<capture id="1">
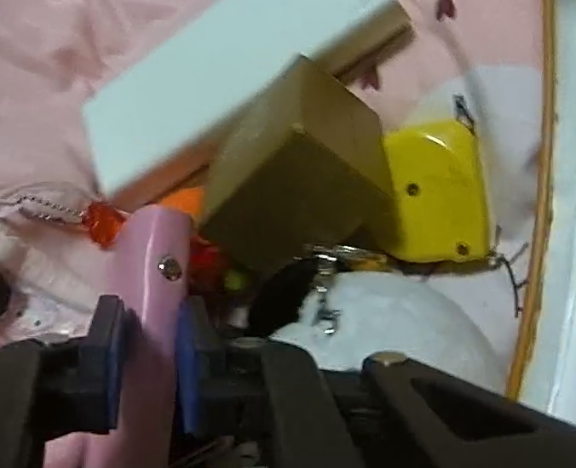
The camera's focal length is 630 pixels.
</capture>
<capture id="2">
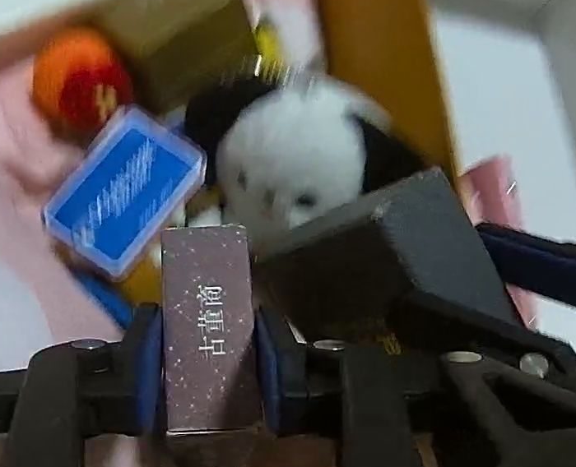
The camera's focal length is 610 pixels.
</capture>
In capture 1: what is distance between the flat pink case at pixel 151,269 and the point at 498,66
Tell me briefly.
My estimate is 0.168 m.
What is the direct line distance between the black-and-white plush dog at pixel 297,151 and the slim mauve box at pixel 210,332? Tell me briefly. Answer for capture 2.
0.115 m or so.
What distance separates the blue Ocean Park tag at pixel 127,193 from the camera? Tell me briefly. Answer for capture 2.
0.230 m.
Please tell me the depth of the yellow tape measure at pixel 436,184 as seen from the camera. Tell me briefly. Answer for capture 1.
It's about 0.238 m away.
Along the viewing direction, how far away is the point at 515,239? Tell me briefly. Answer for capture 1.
Maybe 0.236 m.
